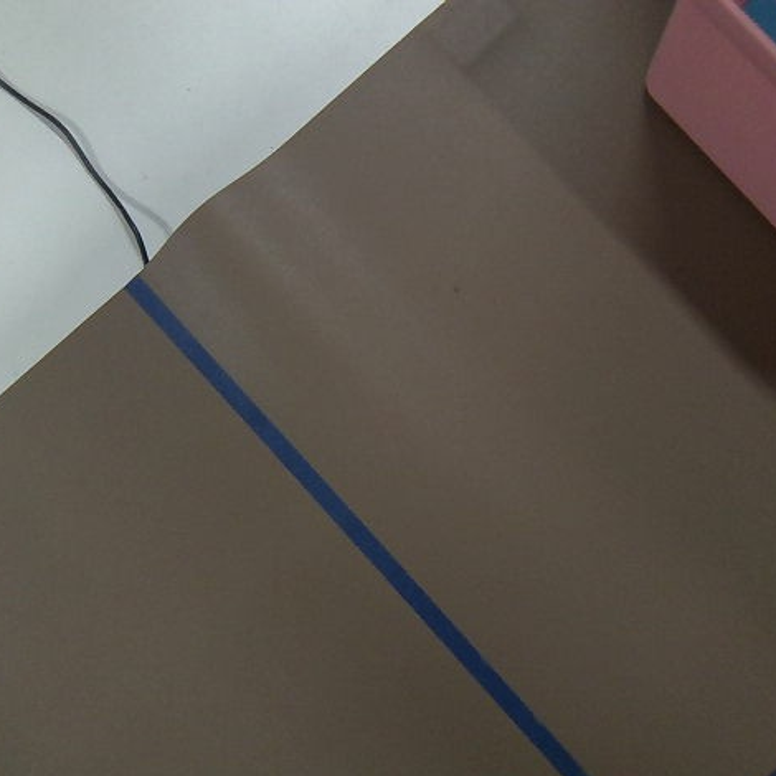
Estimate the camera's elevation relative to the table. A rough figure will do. ~39 cm
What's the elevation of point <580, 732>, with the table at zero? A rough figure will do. ~0 cm
